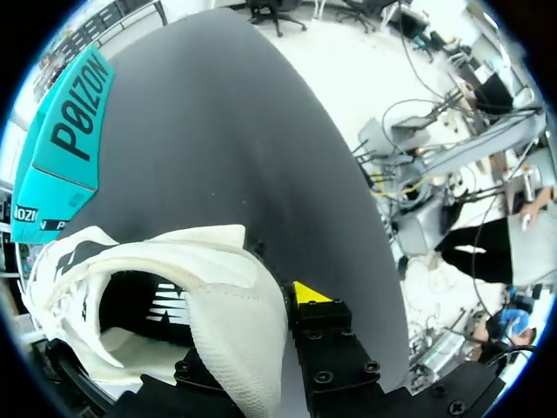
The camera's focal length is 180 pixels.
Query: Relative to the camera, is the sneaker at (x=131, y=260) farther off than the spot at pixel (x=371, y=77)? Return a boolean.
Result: false
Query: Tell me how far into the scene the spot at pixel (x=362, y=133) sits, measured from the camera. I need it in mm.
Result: 893 millimeters
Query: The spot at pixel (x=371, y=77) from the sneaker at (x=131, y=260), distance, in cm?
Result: 196.9 centimeters
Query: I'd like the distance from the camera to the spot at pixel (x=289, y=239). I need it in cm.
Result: 21.3 centimeters
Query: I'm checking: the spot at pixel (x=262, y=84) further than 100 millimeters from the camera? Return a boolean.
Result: true
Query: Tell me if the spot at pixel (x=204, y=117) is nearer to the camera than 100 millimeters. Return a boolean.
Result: false
